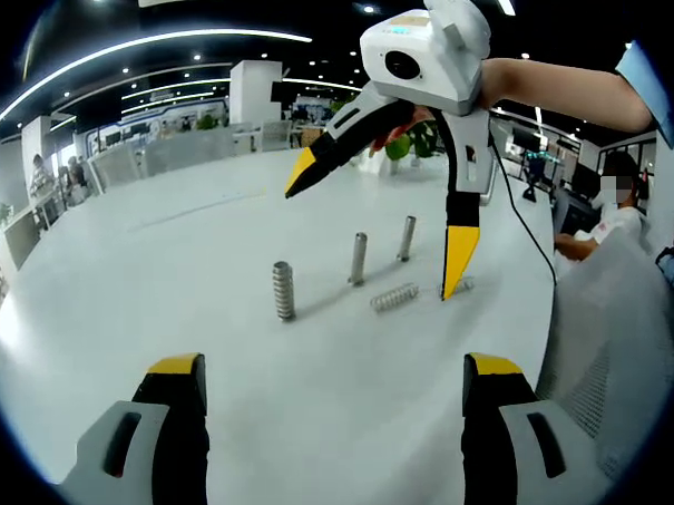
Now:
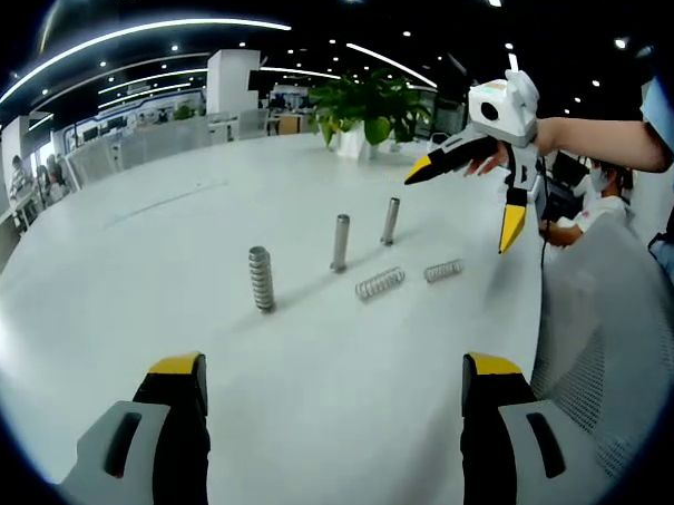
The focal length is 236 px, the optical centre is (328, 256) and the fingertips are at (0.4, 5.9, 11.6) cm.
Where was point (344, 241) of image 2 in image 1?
[362, 257]
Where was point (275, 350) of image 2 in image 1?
[292, 357]
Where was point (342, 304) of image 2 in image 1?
[358, 317]
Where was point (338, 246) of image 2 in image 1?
[356, 262]
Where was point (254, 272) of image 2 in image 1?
[277, 284]
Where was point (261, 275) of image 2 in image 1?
[283, 288]
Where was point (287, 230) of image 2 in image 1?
[309, 244]
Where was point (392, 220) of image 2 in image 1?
[408, 237]
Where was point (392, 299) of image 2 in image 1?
[405, 313]
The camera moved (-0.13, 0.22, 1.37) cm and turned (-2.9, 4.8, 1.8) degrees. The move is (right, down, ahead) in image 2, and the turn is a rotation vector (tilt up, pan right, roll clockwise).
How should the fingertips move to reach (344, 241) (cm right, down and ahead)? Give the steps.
In image 1: (362, 257)
Lens distortion: small
Without the rotation = (362, 257) rotated by (2.9, -4.8, -1.8) degrees = (342, 244)
Shift in y = 244 - 241 = 3 px, too small to triangulate
Depth ~ 21.8 cm
Right of the camera = (x - centre x) * depth / focal length = (344 - 328) * 21.8 / 236 = 1.5 cm
Down from the camera = (y - centre y) * depth / focal length = (241 - 256) * 21.8 / 236 = -1.4 cm
Offset = (right, down, depth) - fingertips = (1.5, -1.4, 21.8) - (0.4, 5.9, 11.6) = (1.1, -7.3, 10.2) cm
Would the fingertips close on that exact spot? no
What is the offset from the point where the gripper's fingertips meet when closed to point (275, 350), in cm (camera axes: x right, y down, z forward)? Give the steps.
In image 1: (292, 357)
Lens distortion: small
Without the rotation = (292, 357) rotated by (2.9, -4.8, -1.8) degrees = (275, 346)
Shift in y = 346 - 350 = -4 px, too small to triangulate
Depth ~ 15.9 cm
Right of the camera ~ -3.8 cm
Down from the camera ~ 6.8 cm
Offset = (right, down, depth) - fingertips = (-3.8, 6.8, 15.9) - (0.4, 5.9, 11.6) = (-4.2, 0.9, 4.3) cm
Would the fingertips close on that exact spot? no
